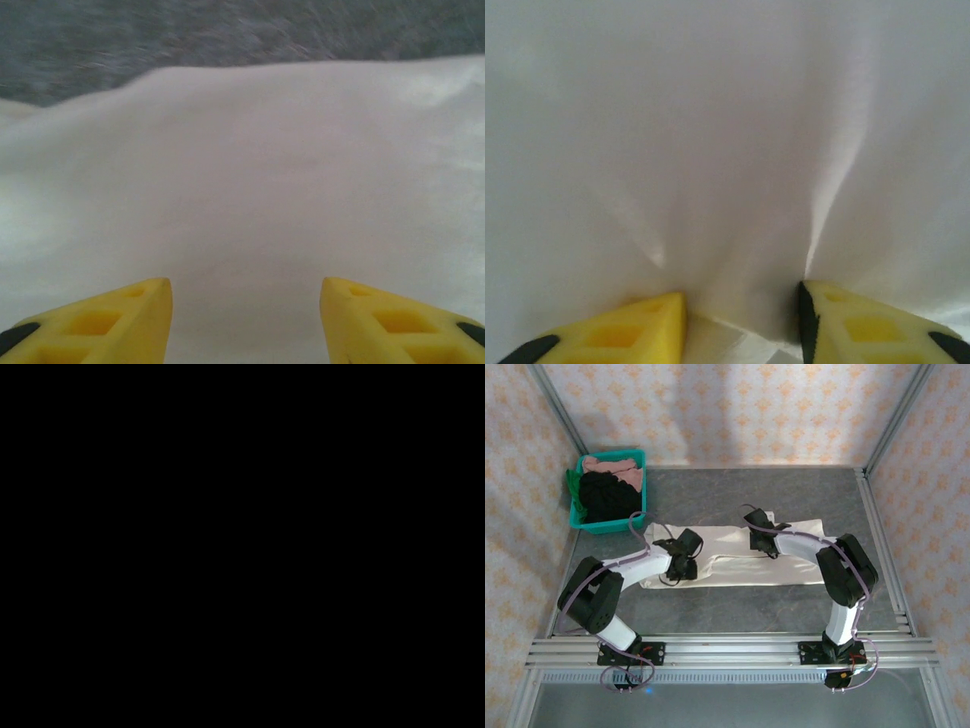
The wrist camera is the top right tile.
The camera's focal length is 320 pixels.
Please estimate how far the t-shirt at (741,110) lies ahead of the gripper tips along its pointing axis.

21 millimetres.

